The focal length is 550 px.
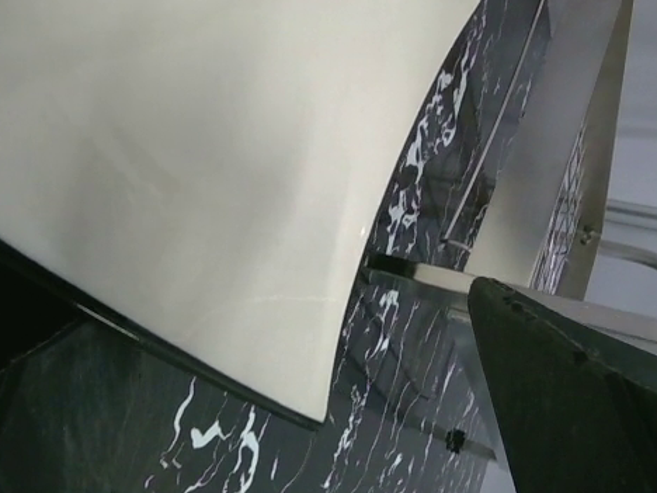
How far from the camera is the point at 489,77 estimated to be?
0.384 m

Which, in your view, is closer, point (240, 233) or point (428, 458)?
point (240, 233)

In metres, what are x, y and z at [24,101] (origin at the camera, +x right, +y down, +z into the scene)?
(-0.053, -0.025, 0.093)

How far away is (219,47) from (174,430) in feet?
0.398

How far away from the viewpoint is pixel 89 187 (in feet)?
0.354

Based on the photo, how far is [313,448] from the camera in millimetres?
275

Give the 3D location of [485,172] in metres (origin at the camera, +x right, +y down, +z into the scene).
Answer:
(0.122, -0.058, 0.426)

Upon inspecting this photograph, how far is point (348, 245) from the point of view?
0.199 m

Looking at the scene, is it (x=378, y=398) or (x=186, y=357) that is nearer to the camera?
(x=186, y=357)

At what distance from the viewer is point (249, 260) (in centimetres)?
15.7

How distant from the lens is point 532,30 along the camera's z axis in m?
0.450

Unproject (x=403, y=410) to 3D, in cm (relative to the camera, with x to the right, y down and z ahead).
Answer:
(5.2, 11.4, 38.7)

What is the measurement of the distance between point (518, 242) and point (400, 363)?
5.31 inches

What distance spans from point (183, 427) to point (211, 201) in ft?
0.284

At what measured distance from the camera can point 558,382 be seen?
3.98 inches

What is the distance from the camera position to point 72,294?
0.112 m

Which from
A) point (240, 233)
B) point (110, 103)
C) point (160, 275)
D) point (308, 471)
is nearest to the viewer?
point (110, 103)

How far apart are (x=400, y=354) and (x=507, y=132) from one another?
221 millimetres

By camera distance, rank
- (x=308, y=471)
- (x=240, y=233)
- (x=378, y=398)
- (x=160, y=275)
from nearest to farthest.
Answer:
(x=160, y=275), (x=240, y=233), (x=308, y=471), (x=378, y=398)

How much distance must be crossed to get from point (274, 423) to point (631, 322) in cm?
14.7

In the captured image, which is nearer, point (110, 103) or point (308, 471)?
point (110, 103)

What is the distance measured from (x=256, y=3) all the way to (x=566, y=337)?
10.6cm

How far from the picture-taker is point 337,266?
197 millimetres
